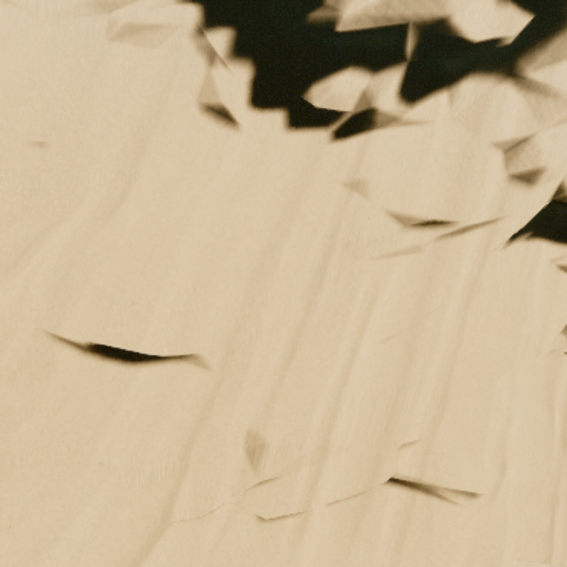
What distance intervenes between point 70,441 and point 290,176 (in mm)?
4713

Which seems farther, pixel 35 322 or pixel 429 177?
pixel 429 177

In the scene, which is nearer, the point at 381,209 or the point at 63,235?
the point at 63,235

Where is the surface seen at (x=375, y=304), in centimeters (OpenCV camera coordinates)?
(138, 27, 740)

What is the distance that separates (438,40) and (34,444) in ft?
24.7

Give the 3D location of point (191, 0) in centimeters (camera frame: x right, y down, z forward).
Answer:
(-142, -436, 704)

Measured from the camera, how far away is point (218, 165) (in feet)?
24.0

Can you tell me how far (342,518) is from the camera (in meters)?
8.13

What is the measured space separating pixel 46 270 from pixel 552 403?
10.3 metres

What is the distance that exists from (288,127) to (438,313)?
3711 mm

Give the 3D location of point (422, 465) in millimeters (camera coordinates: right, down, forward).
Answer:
(2200, 2822, 8106)

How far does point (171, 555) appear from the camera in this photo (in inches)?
263

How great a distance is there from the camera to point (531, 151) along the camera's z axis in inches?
280

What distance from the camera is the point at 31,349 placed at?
659 centimetres

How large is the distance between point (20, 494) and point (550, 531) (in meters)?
8.82

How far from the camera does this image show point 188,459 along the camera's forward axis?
678cm

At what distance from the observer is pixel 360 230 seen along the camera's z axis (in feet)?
24.0

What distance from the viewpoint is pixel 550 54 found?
658 centimetres

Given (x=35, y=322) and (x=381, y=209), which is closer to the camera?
(x=35, y=322)

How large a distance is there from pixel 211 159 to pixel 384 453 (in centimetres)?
523

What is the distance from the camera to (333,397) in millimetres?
6943
